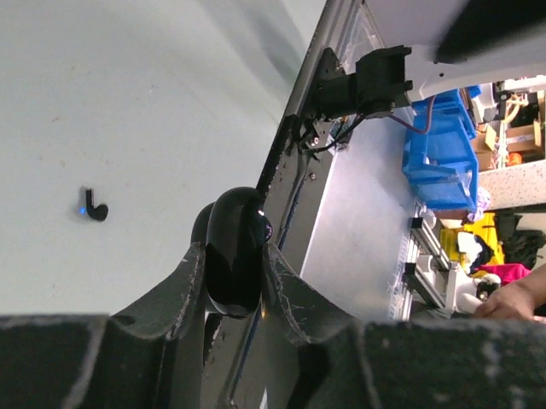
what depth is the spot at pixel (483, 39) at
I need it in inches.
6.1
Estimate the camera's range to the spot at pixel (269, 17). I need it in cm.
53.0
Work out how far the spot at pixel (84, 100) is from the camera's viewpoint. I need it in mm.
314
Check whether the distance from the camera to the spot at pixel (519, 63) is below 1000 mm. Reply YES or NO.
YES
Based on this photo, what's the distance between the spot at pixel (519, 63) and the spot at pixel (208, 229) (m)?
0.468
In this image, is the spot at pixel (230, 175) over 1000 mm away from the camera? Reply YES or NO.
NO
